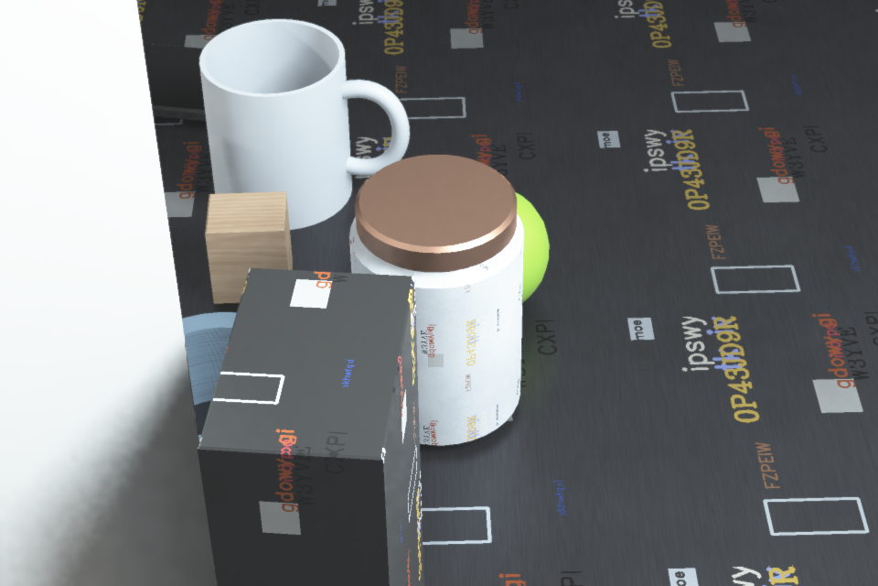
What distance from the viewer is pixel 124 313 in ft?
2.127

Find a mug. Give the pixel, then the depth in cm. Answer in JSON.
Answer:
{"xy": [288, 124], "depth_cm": 95.6}

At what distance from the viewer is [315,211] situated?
1.000m

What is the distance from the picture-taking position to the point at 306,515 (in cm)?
61.9

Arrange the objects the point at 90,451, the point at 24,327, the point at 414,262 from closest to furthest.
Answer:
1. the point at 24,327
2. the point at 90,451
3. the point at 414,262

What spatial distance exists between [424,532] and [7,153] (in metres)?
0.320

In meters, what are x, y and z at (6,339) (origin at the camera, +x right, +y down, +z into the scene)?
(-0.154, 0.016, 0.619)

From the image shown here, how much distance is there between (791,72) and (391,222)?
42.2 cm

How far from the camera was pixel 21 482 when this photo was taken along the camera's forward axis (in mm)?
660

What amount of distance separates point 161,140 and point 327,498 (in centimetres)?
50.6

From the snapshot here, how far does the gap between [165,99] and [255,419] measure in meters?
0.519

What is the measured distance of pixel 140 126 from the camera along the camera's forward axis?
608 mm

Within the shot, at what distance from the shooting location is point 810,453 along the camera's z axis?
85.6 centimetres

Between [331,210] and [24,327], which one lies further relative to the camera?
[331,210]

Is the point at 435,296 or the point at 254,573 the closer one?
the point at 254,573

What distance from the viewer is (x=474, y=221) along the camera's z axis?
31.41 inches

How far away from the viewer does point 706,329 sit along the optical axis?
0.929m

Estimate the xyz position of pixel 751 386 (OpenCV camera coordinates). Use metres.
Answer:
(0.160, 0.048, 0.894)
